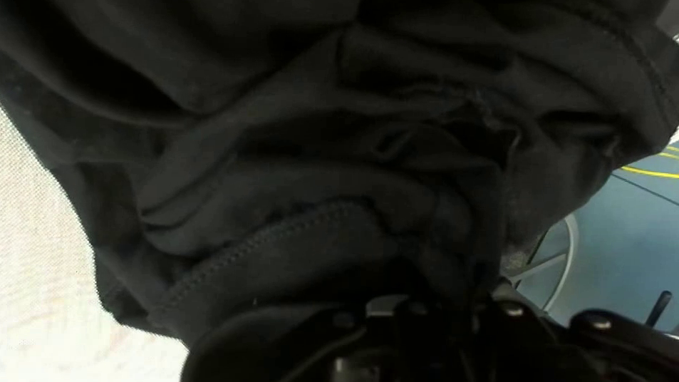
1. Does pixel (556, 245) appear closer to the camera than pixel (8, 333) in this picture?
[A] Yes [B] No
[B]
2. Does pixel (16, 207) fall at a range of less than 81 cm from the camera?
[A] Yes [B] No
[A]
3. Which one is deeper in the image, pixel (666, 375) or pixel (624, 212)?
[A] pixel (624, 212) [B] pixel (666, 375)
[A]
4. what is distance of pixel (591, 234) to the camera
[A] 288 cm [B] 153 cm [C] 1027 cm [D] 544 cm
[B]
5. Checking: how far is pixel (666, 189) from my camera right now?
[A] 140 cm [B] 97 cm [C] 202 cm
[A]
